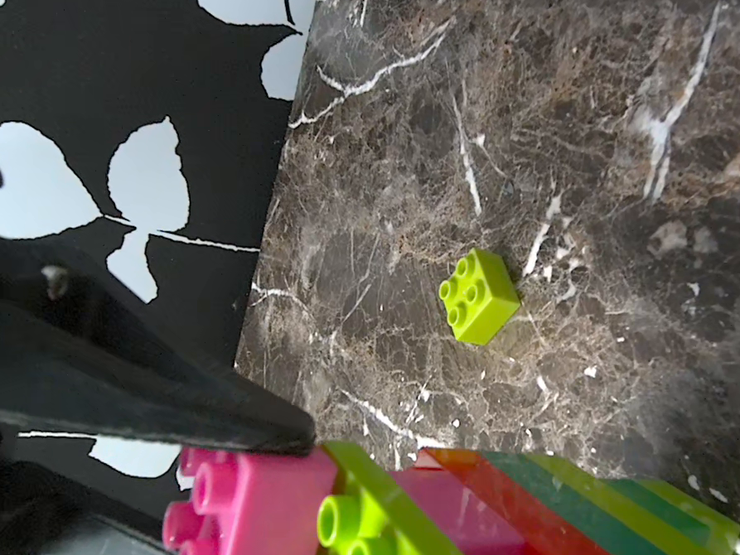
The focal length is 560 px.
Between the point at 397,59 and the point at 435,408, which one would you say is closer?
the point at 435,408

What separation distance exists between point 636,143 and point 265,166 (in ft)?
1.679

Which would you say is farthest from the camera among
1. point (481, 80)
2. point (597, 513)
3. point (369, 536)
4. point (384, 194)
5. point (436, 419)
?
point (384, 194)

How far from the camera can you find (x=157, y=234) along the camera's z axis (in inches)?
25.82

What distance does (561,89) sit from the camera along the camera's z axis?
26.5 cm

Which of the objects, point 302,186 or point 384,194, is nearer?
point 384,194

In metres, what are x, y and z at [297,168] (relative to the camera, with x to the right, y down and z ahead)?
(-0.062, -0.096, 0.580)

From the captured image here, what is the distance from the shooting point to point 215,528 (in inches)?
4.80

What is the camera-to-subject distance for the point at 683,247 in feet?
0.620

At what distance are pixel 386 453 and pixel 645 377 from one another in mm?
192

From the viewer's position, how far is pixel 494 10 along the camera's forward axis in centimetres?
32.8

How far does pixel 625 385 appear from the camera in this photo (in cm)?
20.0

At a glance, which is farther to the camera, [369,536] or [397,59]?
[397,59]

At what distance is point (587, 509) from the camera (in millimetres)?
131

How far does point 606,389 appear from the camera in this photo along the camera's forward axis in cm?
20.8

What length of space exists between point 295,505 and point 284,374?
404mm

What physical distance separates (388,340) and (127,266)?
15.02 inches

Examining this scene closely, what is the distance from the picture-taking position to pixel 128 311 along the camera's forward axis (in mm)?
146

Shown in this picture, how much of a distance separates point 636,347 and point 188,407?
0.525 ft

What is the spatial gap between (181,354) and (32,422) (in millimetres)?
34

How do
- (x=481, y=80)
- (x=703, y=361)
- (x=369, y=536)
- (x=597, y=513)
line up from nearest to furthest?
(x=369, y=536)
(x=597, y=513)
(x=703, y=361)
(x=481, y=80)

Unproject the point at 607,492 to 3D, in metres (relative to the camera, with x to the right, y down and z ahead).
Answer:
(0.069, 0.058, 0.147)

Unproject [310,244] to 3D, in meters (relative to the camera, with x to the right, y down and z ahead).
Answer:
(-0.047, -0.025, 0.520)
